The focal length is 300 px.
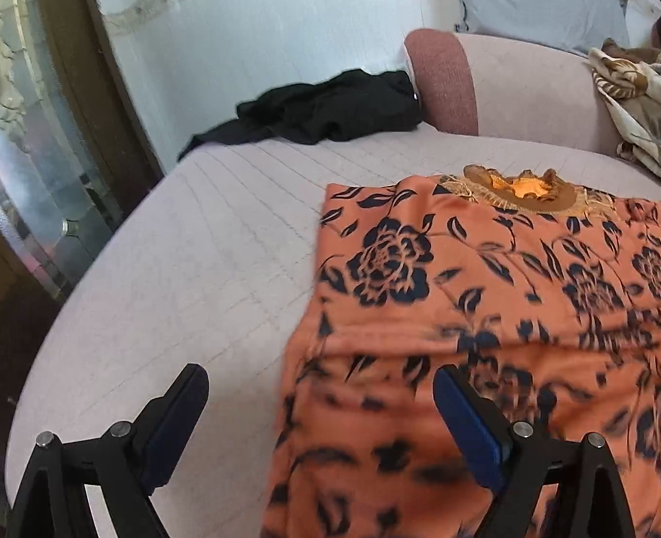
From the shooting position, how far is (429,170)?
1.191ft

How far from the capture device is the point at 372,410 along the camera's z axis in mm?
146

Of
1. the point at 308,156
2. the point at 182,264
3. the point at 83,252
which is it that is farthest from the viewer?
the point at 83,252

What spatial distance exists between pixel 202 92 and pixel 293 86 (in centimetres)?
51.6

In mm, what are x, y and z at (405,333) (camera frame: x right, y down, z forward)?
(45, 38, 172)

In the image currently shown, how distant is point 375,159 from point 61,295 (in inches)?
30.58

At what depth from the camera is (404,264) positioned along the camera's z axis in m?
0.208

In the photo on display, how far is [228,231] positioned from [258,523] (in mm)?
290

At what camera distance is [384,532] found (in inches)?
3.73

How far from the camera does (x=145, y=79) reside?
71.4 centimetres

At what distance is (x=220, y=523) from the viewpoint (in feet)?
0.380

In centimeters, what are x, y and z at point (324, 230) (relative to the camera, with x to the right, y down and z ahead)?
(-0.5, -3.4, 26.3)

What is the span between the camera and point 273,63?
714mm

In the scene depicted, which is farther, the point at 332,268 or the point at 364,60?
the point at 364,60

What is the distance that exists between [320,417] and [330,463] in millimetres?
28

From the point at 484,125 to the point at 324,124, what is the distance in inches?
12.34

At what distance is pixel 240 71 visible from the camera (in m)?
0.735

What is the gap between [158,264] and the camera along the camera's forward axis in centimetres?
31.0

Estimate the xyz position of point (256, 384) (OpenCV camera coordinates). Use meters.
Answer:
(-0.049, 0.077, 0.184)

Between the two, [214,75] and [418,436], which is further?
[214,75]

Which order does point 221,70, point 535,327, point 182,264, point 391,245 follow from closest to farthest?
1. point 535,327
2. point 391,245
3. point 182,264
4. point 221,70

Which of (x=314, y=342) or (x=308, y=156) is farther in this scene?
(x=308, y=156)

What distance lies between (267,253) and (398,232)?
0.128 meters
